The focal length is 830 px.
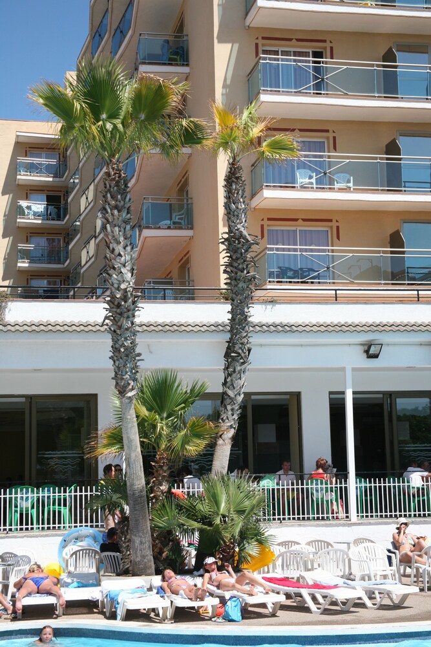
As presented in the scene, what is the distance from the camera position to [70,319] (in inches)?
822

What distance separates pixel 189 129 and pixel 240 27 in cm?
1316

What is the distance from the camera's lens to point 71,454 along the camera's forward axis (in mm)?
20719

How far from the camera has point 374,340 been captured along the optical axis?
1856cm

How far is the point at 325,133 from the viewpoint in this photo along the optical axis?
26.6 meters

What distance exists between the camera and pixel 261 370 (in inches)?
819

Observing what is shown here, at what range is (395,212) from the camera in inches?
1052

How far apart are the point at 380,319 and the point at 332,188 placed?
504 centimetres

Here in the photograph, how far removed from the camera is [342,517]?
1800 cm

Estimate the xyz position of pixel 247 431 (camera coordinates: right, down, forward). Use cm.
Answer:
(83, 283, 2180)

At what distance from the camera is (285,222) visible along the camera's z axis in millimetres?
25797

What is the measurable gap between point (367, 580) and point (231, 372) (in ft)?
14.4

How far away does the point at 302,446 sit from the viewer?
2153 centimetres

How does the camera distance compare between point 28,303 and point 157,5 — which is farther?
point 157,5

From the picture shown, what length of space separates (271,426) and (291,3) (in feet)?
42.9

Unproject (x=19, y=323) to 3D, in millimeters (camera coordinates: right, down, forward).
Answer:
(-4074, -7, 17266)

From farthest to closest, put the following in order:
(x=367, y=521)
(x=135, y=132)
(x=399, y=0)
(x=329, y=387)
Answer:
(x=399, y=0) > (x=329, y=387) > (x=367, y=521) > (x=135, y=132)

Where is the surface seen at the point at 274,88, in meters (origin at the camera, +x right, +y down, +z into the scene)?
(1.81, -7.14, 25.39)

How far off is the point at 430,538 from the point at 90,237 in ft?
83.5

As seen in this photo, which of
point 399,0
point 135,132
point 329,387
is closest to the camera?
point 135,132

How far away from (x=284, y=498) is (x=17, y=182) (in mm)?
36377

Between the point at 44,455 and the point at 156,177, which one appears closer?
the point at 44,455

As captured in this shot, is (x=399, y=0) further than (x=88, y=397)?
Yes
